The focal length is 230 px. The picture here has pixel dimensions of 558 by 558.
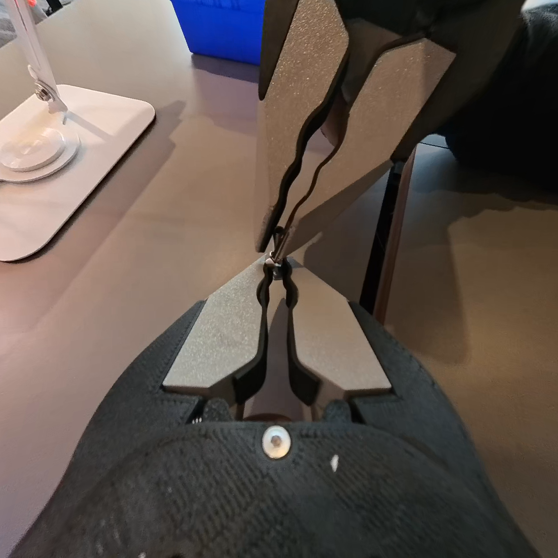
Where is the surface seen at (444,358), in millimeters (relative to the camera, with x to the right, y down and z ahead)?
(116, 55, 163)

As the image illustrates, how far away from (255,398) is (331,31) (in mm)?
190

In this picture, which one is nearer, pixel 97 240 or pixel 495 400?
pixel 495 400

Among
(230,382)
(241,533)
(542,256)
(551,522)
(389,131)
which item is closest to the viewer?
(241,533)

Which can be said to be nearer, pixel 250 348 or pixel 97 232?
pixel 250 348

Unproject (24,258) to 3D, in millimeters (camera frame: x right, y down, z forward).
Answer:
(-219, -18, 202)

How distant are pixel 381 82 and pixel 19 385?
27.4 cm

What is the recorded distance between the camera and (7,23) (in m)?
2.03

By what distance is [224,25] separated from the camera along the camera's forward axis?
11.16 inches

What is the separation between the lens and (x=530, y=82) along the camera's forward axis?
0.545ft

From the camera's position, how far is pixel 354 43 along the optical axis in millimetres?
102

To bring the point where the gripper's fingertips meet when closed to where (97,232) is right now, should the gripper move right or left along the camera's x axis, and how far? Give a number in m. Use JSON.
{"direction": "left", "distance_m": 0.164}

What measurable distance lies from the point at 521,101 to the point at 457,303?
0.16 m

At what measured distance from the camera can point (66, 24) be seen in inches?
14.63

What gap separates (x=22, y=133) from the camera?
0.25 m

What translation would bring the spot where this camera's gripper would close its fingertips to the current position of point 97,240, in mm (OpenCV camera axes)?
(-161, -19, 56)

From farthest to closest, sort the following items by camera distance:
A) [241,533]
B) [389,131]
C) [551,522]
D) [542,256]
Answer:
[542,256], [551,522], [389,131], [241,533]

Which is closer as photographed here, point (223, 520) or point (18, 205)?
point (223, 520)

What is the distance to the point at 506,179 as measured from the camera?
227 millimetres

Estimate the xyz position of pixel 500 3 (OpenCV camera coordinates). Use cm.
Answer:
(7.7, -9.6, 8.1)

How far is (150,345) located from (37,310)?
0.595ft

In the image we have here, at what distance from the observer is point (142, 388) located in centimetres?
6.4

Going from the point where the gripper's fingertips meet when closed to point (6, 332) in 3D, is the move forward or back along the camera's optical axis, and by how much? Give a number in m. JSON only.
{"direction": "forward", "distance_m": 0.024}

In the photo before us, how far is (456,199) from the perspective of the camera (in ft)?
0.72

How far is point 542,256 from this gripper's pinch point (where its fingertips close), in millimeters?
221

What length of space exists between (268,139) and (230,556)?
4.75 inches
